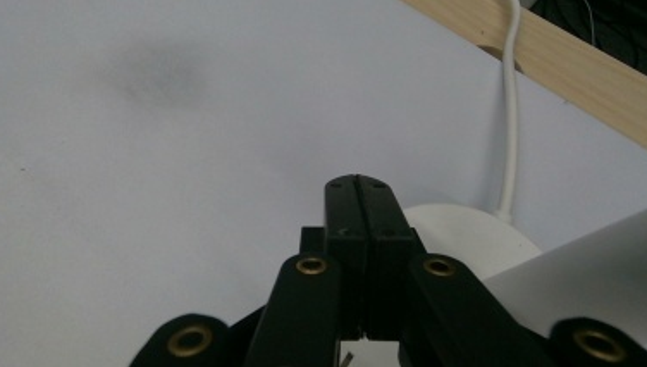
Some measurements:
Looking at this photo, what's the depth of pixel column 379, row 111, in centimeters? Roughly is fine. around 23 cm
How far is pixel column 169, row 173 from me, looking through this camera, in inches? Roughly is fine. around 8 in
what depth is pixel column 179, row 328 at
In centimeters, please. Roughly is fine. around 6 cm
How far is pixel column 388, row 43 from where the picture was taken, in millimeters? around 253 mm
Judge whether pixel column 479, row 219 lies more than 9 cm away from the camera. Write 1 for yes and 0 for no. 1
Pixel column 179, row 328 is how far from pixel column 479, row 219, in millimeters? around 145 mm
